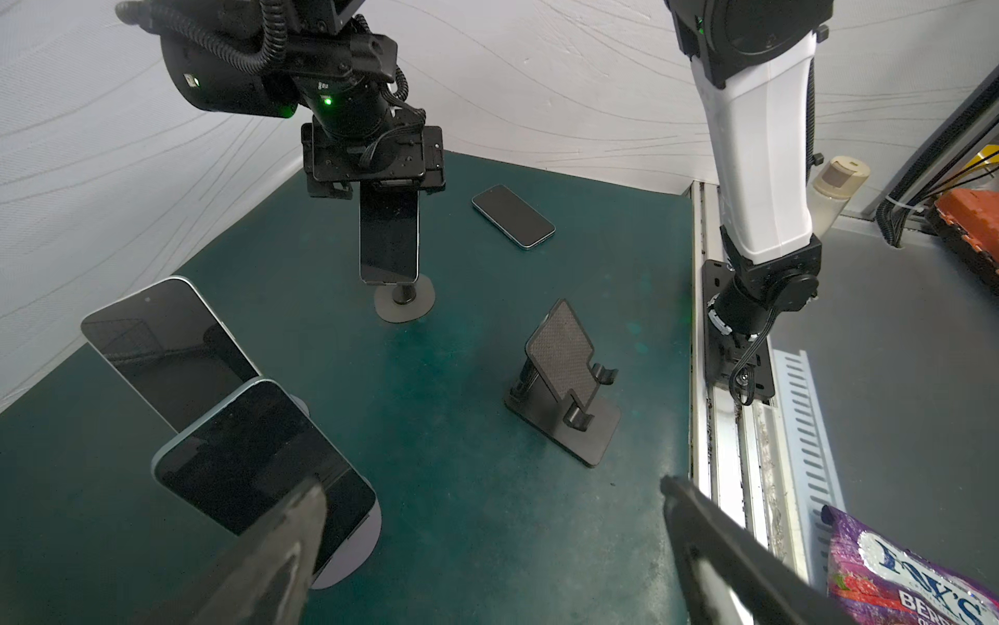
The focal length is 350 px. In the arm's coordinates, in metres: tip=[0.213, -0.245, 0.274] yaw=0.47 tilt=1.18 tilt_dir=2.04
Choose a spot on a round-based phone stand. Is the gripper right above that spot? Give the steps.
Round-based phone stand: at (355, 550)
Going straight down, the gripper lands at: (496, 584)
Gap right in the picture ≈ -0.122 m
Gap up in the picture ≈ 0.023 m
Picture right, in the arm's axes = (cos(yaw), sin(yaw)) = (cos(0.47), sin(0.47)) = (0.892, 0.453)
Picture up, in the arm's axes = (-sin(yaw), cos(yaw)) = (-0.453, 0.892)
Move = gap right × picture right + gap up × picture up = -0.122 × (0.892, 0.453) + 0.023 × (-0.453, 0.892) = (-0.119, -0.035) m
Goal = tip + move = (0.213, -0.245) + (-0.119, -0.035) = (0.094, -0.280) m
Length of the move = √((-0.119)² + (-0.035)²) = 0.124 m
Lined up (within 0.02 m)? 0.124 ≥ 0.02, so no
